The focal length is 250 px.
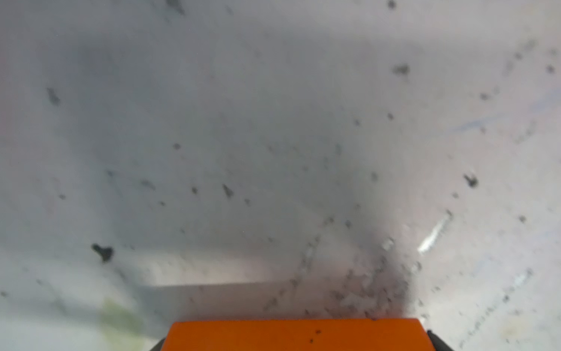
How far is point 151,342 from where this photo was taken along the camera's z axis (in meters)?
0.100

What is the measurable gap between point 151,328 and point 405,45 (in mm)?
122

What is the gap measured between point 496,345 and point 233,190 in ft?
0.431

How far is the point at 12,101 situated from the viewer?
0.226ft

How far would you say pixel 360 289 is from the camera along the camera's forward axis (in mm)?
90

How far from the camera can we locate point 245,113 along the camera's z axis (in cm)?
6.9

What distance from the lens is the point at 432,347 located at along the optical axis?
0.242 ft

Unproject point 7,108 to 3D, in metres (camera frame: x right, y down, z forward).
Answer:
(-0.068, -0.016, 0.070)

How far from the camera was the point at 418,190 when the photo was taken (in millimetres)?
75

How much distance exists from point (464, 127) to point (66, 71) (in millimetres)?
103

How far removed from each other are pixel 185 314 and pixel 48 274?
46 millimetres

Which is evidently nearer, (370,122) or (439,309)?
(370,122)

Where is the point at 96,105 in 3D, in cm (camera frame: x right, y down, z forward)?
(-4.6, -1.6, 6.9)

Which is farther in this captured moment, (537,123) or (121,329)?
(121,329)

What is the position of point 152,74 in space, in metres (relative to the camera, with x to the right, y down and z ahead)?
(-0.031, -0.023, 0.066)

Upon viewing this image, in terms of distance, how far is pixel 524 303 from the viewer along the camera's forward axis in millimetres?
92

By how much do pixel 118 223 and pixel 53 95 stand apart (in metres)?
0.035

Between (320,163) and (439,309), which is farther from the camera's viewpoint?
(439,309)

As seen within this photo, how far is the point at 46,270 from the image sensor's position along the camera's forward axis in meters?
0.087

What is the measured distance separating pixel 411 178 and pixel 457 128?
0.018 m

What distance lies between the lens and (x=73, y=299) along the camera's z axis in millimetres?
92
